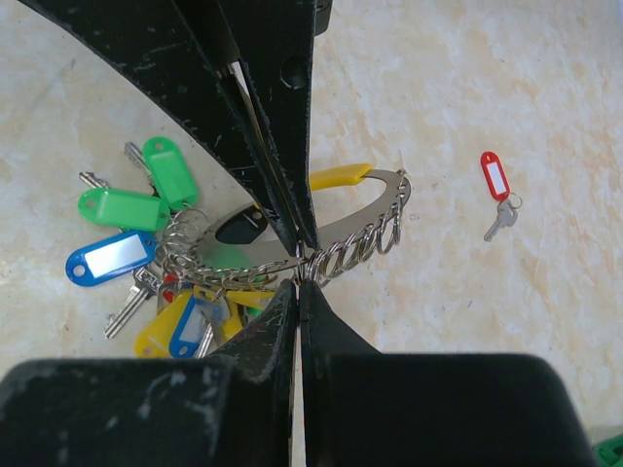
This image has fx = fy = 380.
> If paper is unrolled rightward across the image from beyond both, which of the yellow tag at pixel x=152, y=341 or the red-tagged key at pixel x=490, y=161 vanishes under it second?
the red-tagged key
> Where would the red-tagged key at pixel x=490, y=161 land, bottom or top, once the image is given a quarter-turn counterclockwise?
top
> If the red-tagged key at pixel x=490, y=161 and the yellow tag at pixel x=152, y=341 were lined up directly in front of the lens without changing how far each is from it, which would be at least partly hidden, the red-tagged key at pixel x=490, y=161 or the yellow tag at pixel x=152, y=341?
the red-tagged key
> Were the photo printed and hung upside down on a wall, which of the red-tagged key at pixel x=490, y=161 or the yellow tag at pixel x=152, y=341 would be seen nearer the ceiling?
the yellow tag
> If depth keying removed only the more distant of the yellow tag at pixel x=152, y=341 and the red-tagged key at pixel x=490, y=161, would the red-tagged key at pixel x=490, y=161 disappear from the picture?
yes
